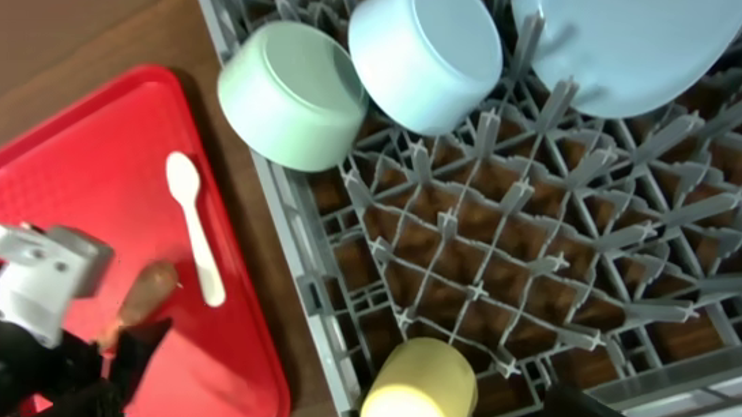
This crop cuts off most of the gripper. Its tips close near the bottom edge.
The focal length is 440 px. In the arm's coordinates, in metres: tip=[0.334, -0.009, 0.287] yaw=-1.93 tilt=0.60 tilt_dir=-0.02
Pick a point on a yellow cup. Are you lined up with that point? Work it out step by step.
Yellow cup: at (411, 399)
Going straight down, the gripper lands at: (409, 328)
Gap right in the image ≈ 0.007 m
Gap up in the image ≈ -0.039 m
Image right, in the arm's axes = (cos(yaw), sin(yaw)) = (cos(-1.93), sin(-1.93)) = (-0.352, -0.936)
Image up, in the arm's axes = (-sin(yaw), cos(yaw)) = (0.936, -0.352)
Move = gap right × image right + gap up × image up = 0.007 × (-0.352, -0.936) + (-0.039) × (0.936, -0.352) = (-0.039, 0.007) m
Goal = tip + move = (0.334, -0.009) + (-0.039, 0.007) = (0.295, -0.002) m
Distance to move = √((-0.039)² + 0.007²) = 0.040 m
Lined up (within 0.02 m)? 0.040 ≥ 0.02, so no
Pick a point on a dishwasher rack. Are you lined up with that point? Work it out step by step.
Dishwasher rack: at (473, 230)
Going straight down, the gripper lands at: (409, 328)
Gap right in the image ≈ 0.055 m
Gap up in the image ≈ 0.081 m
Image right, in the arm's axes = (cos(yaw), sin(yaw)) = (cos(-1.93), sin(-1.93)) = (-0.352, -0.936)
Image up, in the arm's axes = (-sin(yaw), cos(yaw)) = (0.936, -0.352)
Move = gap right × image right + gap up × image up = 0.055 × (-0.352, -0.936) + 0.081 × (0.936, -0.352) = (0.056, -0.080) m
Goal = tip + move = (0.334, -0.009) + (0.056, -0.080) = (0.390, -0.089) m
Distance to move = √(0.056² + (-0.080)²) = 0.098 m
Lined up (within 0.02 m)? 0.098 ≥ 0.02, so no
